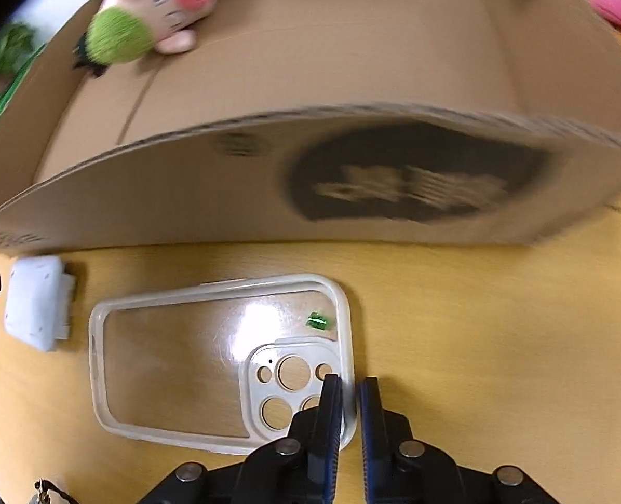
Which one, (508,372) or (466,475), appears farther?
(508,372)

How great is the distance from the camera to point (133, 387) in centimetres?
15.5

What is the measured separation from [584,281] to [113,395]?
10.71 inches

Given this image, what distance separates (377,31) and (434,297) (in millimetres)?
174

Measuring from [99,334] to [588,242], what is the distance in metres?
0.287

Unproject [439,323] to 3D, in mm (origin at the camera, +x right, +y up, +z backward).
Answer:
(55, -30, -127)

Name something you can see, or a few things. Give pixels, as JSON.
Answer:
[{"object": "box", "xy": [194, 190]}]

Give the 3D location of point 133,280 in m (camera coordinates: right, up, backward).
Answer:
(-0.108, -0.013, -0.173)

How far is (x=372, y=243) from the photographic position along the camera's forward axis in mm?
143

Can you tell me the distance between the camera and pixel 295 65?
0.178m

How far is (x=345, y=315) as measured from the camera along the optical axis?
0.130 m

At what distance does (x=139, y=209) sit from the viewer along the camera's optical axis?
115 millimetres

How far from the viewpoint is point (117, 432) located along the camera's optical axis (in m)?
0.151

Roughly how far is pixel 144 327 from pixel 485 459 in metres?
0.189

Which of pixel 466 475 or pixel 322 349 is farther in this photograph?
pixel 322 349

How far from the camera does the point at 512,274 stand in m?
0.123

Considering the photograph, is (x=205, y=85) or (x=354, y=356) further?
(x=205, y=85)

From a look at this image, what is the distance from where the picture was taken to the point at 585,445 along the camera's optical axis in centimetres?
8.9
